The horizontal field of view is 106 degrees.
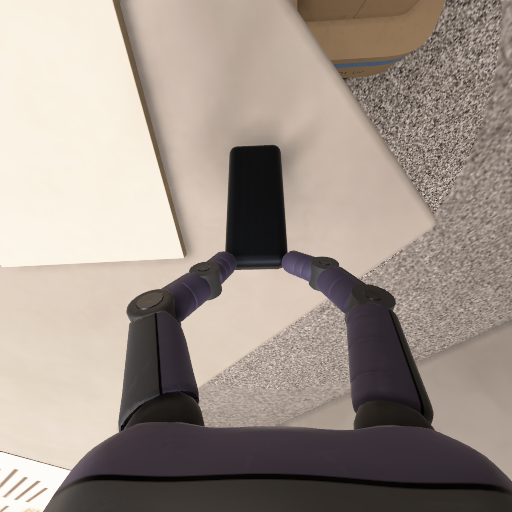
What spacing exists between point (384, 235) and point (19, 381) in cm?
82.7

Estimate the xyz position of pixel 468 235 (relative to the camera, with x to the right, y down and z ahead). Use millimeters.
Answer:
(1183, -114, 1064)

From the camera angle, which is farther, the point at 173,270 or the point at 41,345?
the point at 41,345

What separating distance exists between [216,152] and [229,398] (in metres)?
2.316

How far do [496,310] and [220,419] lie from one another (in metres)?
2.636

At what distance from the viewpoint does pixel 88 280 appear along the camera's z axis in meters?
0.309

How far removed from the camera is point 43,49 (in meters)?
0.173

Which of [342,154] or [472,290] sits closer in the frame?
[342,154]

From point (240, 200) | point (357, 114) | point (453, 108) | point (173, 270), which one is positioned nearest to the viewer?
point (240, 200)

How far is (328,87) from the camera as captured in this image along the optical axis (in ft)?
0.621

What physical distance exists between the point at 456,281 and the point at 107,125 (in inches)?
69.49

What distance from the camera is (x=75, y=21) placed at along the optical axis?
0.164 meters

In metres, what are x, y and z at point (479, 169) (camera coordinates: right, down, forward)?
(1.065, -0.412, 0.911)

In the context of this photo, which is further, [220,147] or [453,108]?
[453,108]

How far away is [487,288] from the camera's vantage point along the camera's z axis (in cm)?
122.4

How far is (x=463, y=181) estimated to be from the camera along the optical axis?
937 mm

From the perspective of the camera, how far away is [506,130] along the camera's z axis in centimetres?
83.7

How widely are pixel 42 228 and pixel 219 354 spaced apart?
34.3 centimetres

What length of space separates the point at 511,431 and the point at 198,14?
2.121 m

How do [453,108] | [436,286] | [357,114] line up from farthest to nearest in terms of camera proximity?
1. [436,286]
2. [453,108]
3. [357,114]

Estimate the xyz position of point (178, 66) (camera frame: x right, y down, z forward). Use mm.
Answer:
(-75, -184, 185)

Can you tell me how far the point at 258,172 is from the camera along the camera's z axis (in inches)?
6.58

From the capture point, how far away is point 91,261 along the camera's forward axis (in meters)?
0.277
